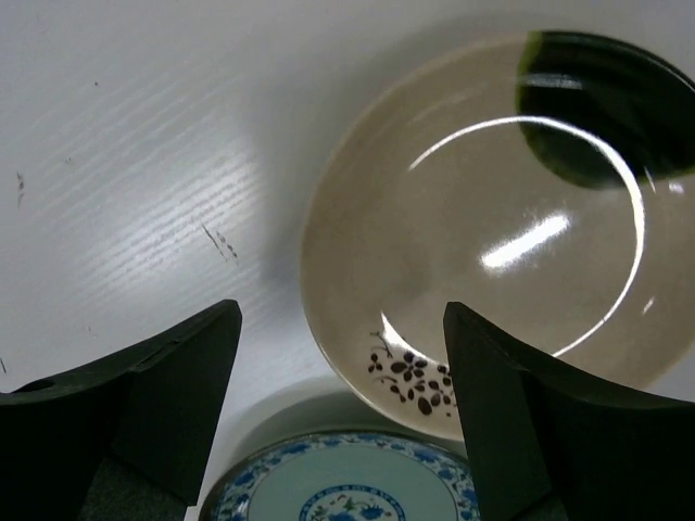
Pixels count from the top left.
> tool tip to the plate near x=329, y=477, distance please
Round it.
4 inches
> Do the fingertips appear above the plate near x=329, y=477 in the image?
yes
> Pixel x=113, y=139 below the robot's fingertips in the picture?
no
